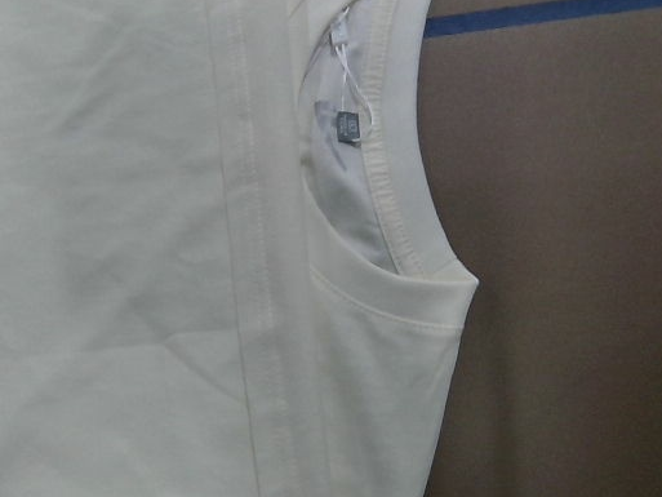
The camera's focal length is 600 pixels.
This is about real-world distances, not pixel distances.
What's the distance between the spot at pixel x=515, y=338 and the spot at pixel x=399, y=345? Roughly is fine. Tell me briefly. Best guess: 54 mm.
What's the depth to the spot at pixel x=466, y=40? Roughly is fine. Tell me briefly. 296 mm from the camera.
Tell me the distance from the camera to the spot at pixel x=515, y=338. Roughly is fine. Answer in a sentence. The camera is 280 mm from the spot at pixel x=515, y=338.
